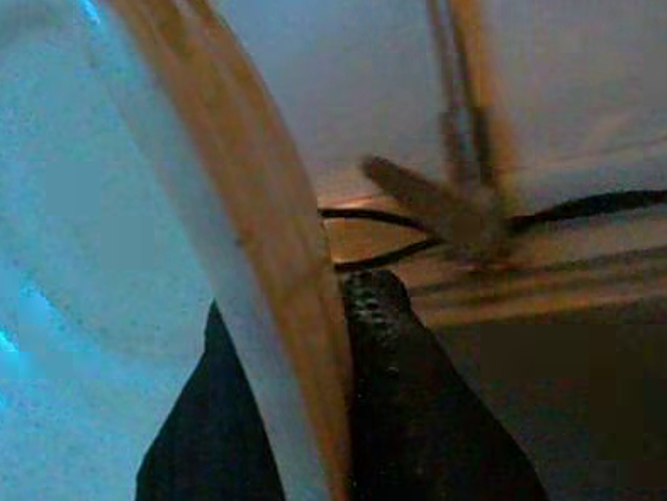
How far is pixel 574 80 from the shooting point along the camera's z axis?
0.403m

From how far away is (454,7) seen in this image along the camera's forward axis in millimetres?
347

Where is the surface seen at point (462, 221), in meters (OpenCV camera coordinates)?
(0.064, -0.015, 0.353)

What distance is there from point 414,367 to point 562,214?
377 millimetres

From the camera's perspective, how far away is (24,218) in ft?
0.458

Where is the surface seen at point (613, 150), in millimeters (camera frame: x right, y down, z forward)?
(165, -60, 419)

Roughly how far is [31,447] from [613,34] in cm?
36.7

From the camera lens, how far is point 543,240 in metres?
0.407

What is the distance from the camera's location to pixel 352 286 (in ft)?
0.285

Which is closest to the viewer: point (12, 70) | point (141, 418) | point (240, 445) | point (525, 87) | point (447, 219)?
point (240, 445)

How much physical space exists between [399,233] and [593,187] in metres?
0.117

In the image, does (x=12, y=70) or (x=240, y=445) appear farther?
(x=12, y=70)

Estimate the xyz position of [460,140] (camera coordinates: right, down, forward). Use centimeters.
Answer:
(6.7, -5.9, 37.1)

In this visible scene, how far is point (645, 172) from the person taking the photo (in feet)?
1.360

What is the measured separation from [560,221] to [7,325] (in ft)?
1.135

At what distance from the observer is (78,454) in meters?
0.153

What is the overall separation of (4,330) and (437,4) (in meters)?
0.272

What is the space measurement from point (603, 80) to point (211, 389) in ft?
1.276

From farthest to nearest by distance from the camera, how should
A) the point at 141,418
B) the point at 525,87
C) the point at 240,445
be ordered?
the point at 525,87
the point at 141,418
the point at 240,445

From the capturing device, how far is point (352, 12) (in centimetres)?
39.8

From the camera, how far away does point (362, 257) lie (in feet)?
1.409

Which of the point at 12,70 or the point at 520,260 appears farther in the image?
the point at 520,260

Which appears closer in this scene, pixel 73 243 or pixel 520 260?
pixel 73 243
